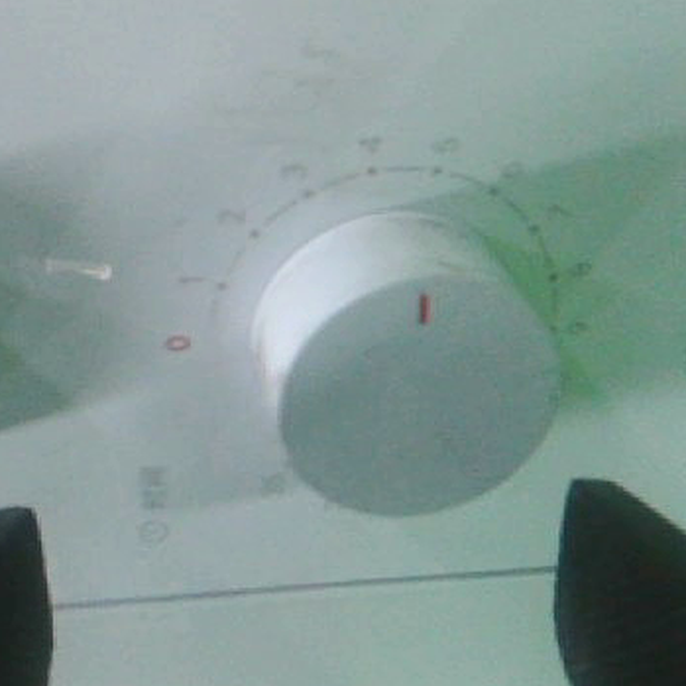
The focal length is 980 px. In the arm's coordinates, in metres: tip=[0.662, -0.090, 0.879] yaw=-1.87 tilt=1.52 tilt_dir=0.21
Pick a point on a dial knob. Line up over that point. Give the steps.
Dial knob: pixel (405, 364)
Going straight down, the gripper lands at: (279, 563)
Offset right in the image ≈ 0.019 m
Offset up in the image ≈ 0.017 m
Image right, in the arm's axes = (cos(yaw), sin(yaw)) = (cos(-1.87), sin(-1.87)) = (-0.295, -0.956)
Image up, in the arm's axes = (-sin(yaw), cos(yaw)) = (0.956, -0.295)
Move = offset right × image right + offset up × image up = 0.019 × (-0.295, -0.956) + 0.017 × (0.956, -0.295) = (0.011, -0.023) m
New position = tip + move = (0.662, -0.090) + (0.011, -0.023) = (0.673, -0.113) m
Length of the move = √(0.011² + (-0.023)²) = 0.025 m
Lined up to begin with (within 0.02 m)? 0.025 ≥ 0.02, so no
